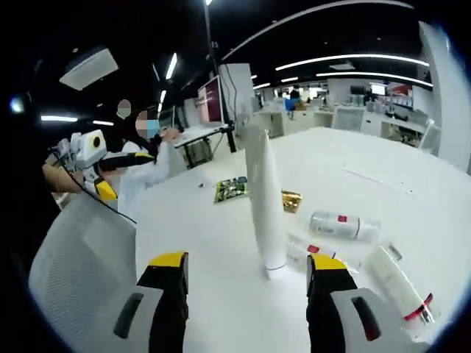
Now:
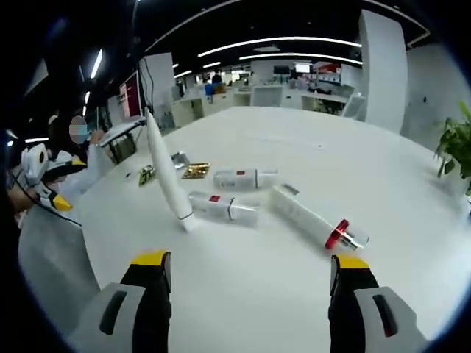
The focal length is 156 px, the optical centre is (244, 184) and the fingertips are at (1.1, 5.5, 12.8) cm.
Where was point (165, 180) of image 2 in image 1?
[267, 219]
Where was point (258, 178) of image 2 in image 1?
[360, 229]
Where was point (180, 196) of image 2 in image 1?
[279, 243]
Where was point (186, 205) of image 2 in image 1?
[281, 254]
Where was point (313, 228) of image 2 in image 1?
[404, 299]
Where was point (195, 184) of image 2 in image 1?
[286, 220]
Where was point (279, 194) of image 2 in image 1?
[384, 257]
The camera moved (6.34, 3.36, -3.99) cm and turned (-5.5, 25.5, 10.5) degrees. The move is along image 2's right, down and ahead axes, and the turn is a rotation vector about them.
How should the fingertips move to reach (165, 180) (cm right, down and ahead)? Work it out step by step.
Match in image 1: (267, 219)
Lens distortion: too large to triangulate
Depth by eye ≈ 17.2 cm
Right of the camera ≈ -9.6 cm
Down from the camera ≈ -0.5 cm
From the fingertips = (right, down, depth) − fingertips = (-9.6, -0.5, 17.2) − (1.1, 5.5, 12.8) = (-10.7, -6.0, 4.4) cm
Between the fingers? no
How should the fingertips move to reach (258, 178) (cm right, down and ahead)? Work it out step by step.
Match in image 1: (360, 229)
Lens distortion: too large to triangulate
Depth by eye ≈ 28.7 cm
Right of the camera = (x − centre x) × depth / focal length = (258 − 244) × 28.7 / 156 = 2.6 cm
Down from the camera = (y − centre y) × depth / focal length = (178 − 184) × 28.7 / 156 = -1.1 cm
From the fingertips = (right, down, depth) − fingertips = (2.6, -1.1, 28.7) − (1.1, 5.5, 12.8) = (1.5, -6.6, 15.9) cm
Between the fingers? no
